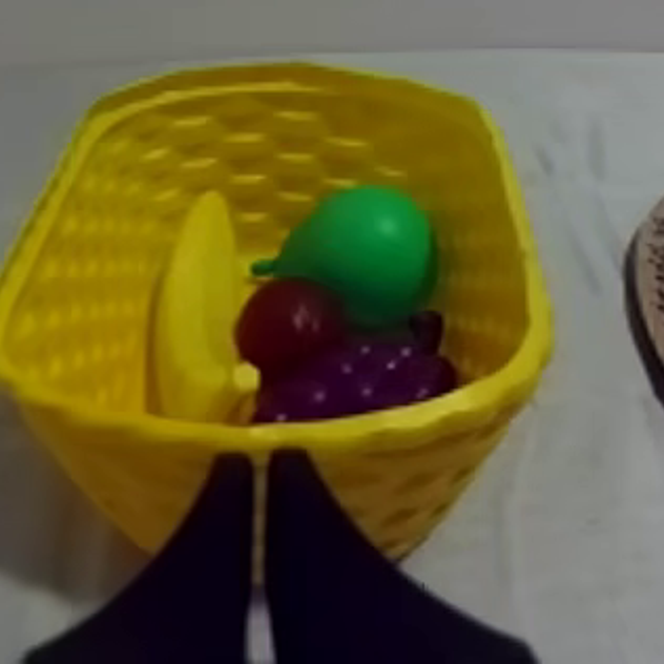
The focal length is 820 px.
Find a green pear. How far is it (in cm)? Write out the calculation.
Pixel: (368, 249)
Opposite edges: (303, 221), (436, 283)
Size in the image = √((436 − 303)² + (283 − 221)²) = 147 px
Real size ≈ 6.8 cm
Depth = focal length × real size ÷ size in the image = 820 × 6.8 ÷ 147 = 37.9 cm
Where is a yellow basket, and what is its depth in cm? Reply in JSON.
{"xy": [484, 169], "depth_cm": 33.3}
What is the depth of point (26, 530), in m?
0.322
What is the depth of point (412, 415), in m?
0.215
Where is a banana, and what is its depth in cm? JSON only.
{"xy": [198, 295], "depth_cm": 38.7}
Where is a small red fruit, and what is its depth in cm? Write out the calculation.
Pixel: (286, 324)
Opposite edges: (238, 351), (328, 293)
Size in the image = √((328 − 238)² + (351 − 293)²) = 107 px
Real size ≈ 4.7 cm
Depth = focal length × real size ÷ size in the image = 820 × 4.7 ÷ 107 = 36.0 cm
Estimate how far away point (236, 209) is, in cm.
42.8
